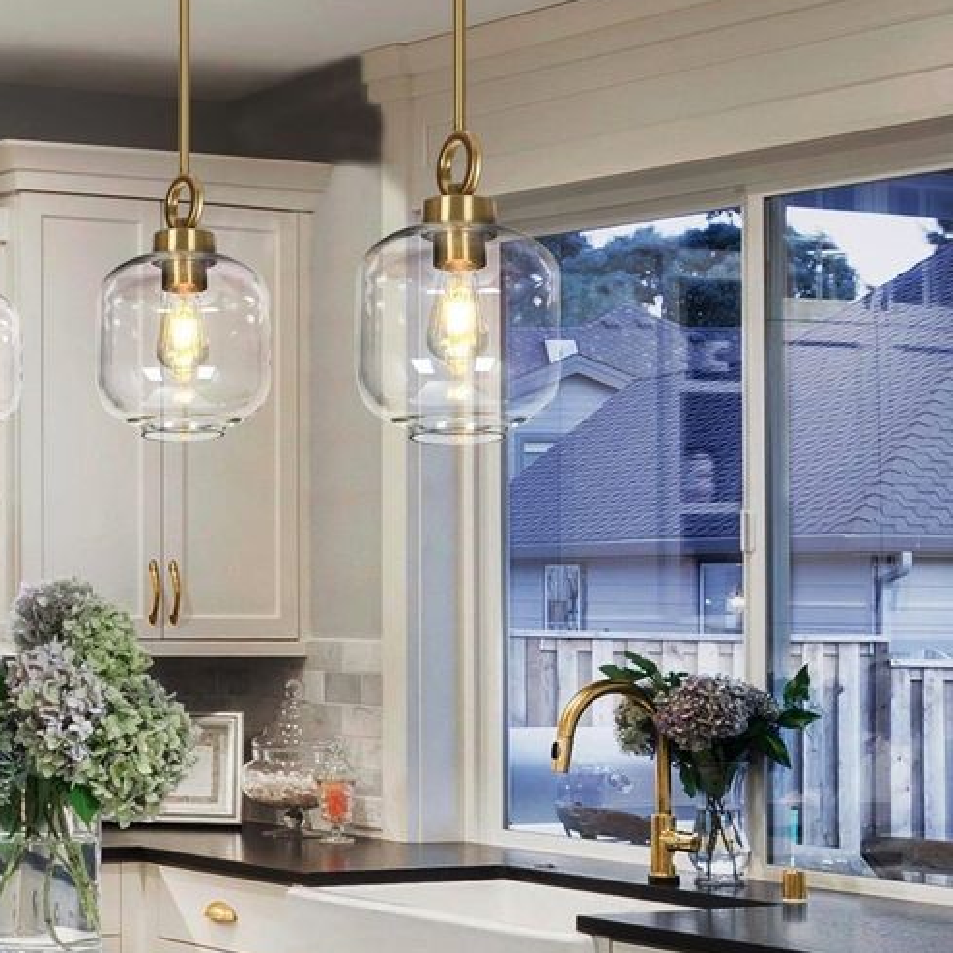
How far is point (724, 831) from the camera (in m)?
4.36
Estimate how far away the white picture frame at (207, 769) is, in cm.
533.2
